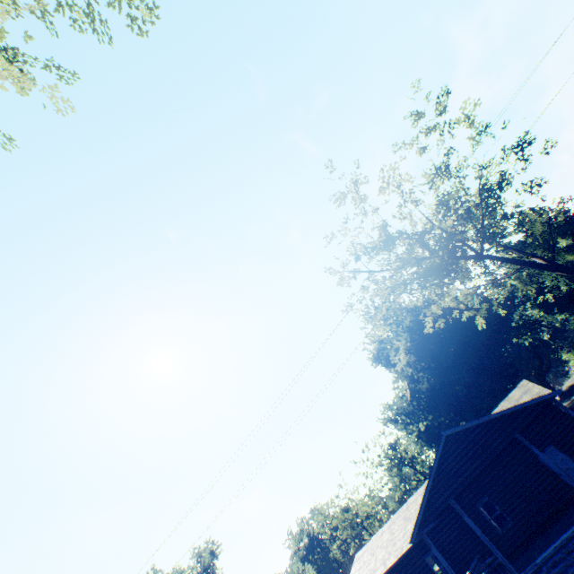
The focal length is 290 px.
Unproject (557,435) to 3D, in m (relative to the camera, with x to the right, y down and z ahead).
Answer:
(16.28, 8.94, 17.28)

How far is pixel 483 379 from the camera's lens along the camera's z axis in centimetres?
3406

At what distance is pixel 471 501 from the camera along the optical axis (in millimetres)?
18688

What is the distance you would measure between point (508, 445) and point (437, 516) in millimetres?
6318

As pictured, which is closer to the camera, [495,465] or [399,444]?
[495,465]

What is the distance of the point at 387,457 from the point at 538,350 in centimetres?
5210

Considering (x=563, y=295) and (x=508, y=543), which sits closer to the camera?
(x=508, y=543)

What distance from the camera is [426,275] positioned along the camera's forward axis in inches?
712

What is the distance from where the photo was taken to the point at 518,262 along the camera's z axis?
16.7 metres

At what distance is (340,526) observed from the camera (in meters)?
67.8

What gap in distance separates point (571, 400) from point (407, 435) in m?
21.9

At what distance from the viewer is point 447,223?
1909 centimetres

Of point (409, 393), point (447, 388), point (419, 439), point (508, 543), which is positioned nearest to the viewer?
point (508, 543)

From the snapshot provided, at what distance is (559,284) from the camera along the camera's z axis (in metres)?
43.8

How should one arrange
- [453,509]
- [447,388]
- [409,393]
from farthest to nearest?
1. [409,393]
2. [447,388]
3. [453,509]

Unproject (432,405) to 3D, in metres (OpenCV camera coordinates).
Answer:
(19.17, 15.63, 37.75)

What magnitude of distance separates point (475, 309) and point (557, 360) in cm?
4913

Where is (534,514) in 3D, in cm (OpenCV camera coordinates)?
(1404, 1292, 1631)

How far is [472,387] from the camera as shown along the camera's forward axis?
110 feet

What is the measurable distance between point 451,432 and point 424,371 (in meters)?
23.5

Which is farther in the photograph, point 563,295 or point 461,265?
point 563,295

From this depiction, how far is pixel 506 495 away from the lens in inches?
700

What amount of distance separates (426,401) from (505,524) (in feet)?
45.4
